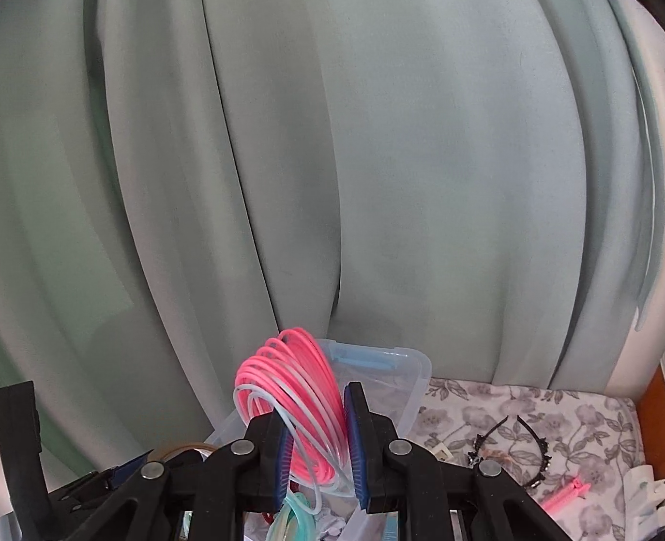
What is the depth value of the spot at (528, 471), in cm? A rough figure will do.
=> 28 centimetres
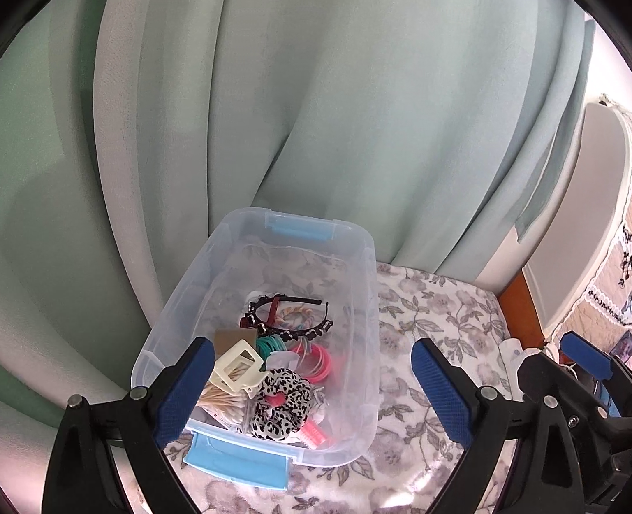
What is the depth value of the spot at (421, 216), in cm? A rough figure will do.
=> 43 centimetres
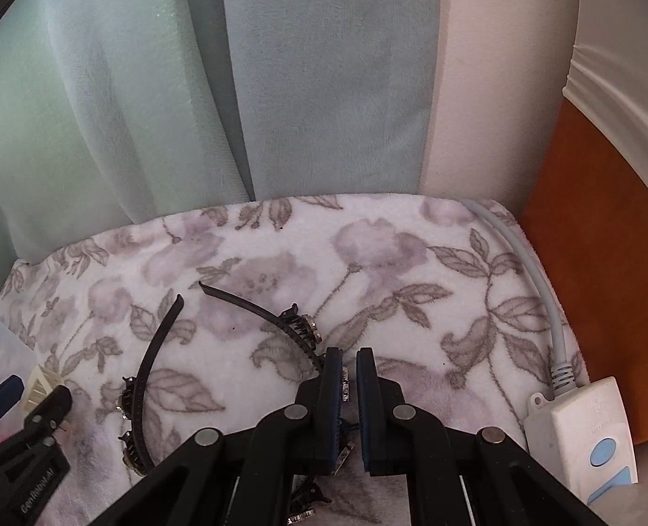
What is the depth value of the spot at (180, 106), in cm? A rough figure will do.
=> 13 centimetres
